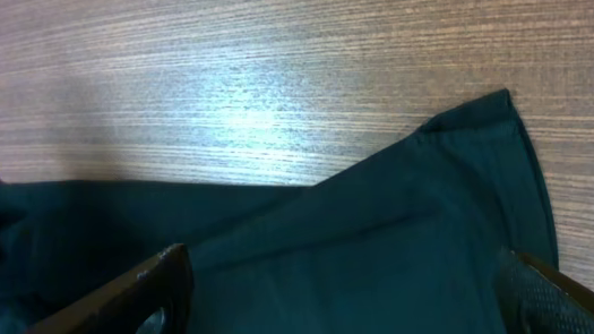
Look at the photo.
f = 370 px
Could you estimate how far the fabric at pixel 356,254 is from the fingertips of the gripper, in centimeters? About 10.9 cm from the fabric at pixel 356,254.
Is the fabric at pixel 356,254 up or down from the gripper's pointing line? It's down.
